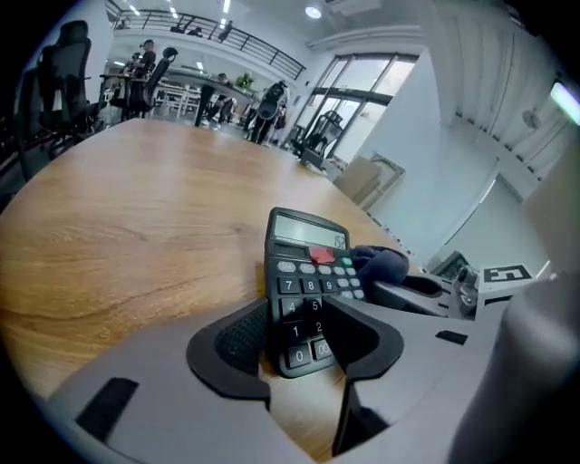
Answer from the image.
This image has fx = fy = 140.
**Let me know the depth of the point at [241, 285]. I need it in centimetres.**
11.1 centimetres

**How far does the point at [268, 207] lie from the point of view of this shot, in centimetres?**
22.9 centimetres

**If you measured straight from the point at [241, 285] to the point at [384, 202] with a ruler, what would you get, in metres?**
2.685 metres

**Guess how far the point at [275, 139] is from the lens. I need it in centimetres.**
453.8 centimetres

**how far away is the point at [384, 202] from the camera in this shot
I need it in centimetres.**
215.7 centimetres

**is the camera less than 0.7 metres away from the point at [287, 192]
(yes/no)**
yes

